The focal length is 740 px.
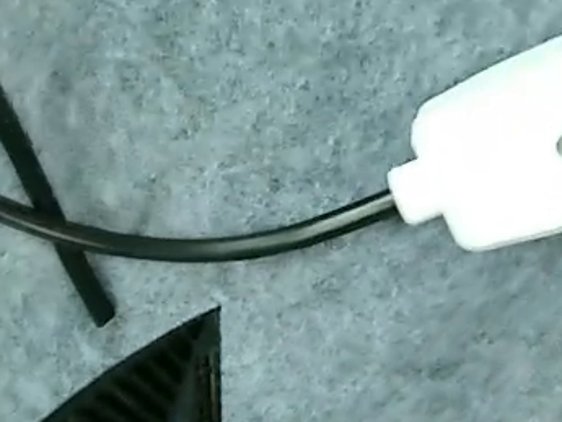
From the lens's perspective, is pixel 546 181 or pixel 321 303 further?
pixel 321 303

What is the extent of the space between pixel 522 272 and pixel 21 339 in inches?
4.42

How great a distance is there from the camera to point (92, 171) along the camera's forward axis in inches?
6.04

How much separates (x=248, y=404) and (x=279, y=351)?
0.055ft

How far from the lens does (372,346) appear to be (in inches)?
6.46

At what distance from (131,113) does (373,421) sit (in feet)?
0.290

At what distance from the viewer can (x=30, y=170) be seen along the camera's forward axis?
152 millimetres

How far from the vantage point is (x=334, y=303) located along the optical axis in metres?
0.161

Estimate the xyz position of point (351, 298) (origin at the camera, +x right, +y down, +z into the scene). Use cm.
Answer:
(1.5, 1.9, 16.0)

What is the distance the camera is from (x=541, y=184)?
0.129 metres

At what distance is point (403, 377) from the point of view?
16.6cm

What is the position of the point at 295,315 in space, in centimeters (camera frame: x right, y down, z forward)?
(0.3, 2.3, 16.3)

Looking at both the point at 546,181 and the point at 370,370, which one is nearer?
the point at 546,181

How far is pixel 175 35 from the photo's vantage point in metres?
0.142

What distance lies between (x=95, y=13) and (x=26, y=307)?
6.9 centimetres

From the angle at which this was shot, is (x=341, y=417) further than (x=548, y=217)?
Yes

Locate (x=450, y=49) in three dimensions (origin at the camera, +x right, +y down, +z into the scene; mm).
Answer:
(31, -30, 138)

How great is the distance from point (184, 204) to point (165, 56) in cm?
3.1

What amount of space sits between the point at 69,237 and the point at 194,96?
40mm

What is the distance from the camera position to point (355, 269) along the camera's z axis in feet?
0.516

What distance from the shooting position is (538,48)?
12.7 centimetres
